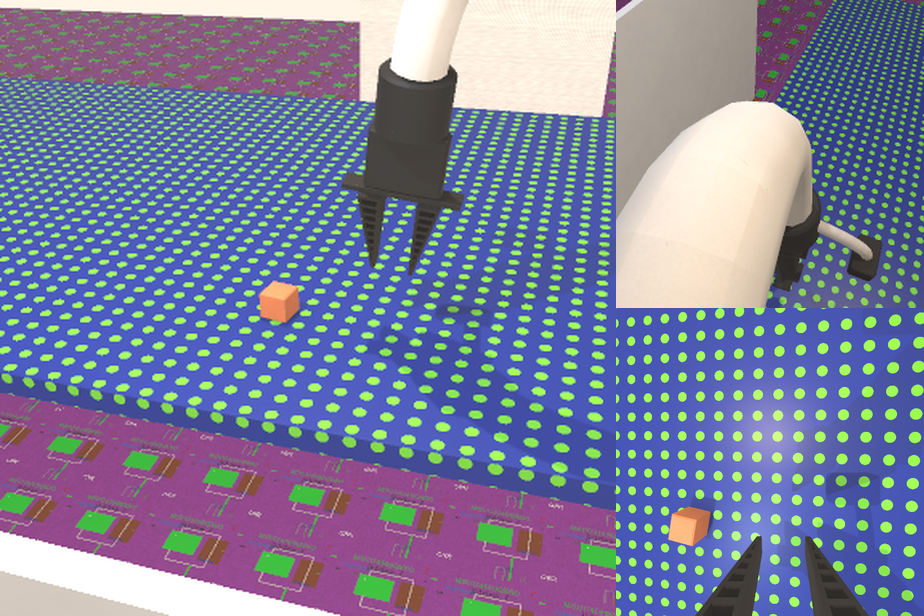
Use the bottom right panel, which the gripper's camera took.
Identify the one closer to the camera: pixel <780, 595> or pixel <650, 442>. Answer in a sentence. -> Pixel <780, 595> is in front.
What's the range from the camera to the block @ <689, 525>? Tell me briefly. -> 0.191 metres, roughly.
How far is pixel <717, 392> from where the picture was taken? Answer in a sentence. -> That's 0.213 metres.
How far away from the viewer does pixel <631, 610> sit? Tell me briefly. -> Estimated at 0.250 metres.
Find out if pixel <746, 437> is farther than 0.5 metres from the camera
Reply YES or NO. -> NO
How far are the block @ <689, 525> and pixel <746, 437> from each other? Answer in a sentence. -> It comes to 0.120 metres.
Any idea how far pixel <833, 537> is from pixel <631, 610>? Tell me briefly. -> About 0.305 metres, straight-line.
